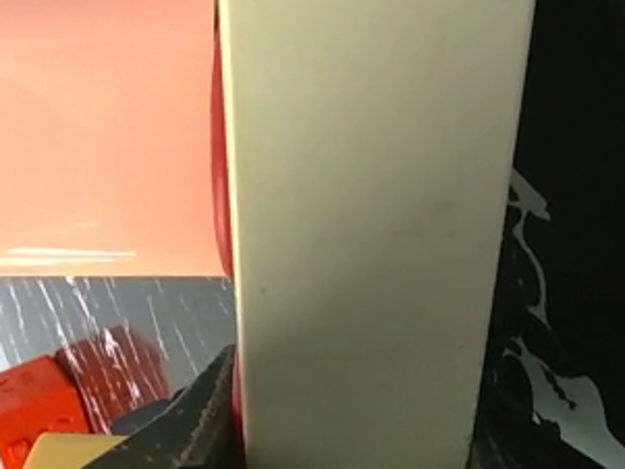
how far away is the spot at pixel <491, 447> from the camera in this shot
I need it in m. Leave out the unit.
0.095
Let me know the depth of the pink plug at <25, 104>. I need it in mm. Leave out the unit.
99
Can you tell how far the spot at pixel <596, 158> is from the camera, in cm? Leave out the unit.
10.7
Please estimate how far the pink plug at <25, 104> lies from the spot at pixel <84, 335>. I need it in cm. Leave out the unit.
37.8
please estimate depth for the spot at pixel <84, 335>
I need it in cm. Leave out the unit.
45.8
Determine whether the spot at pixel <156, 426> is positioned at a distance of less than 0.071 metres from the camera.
nope
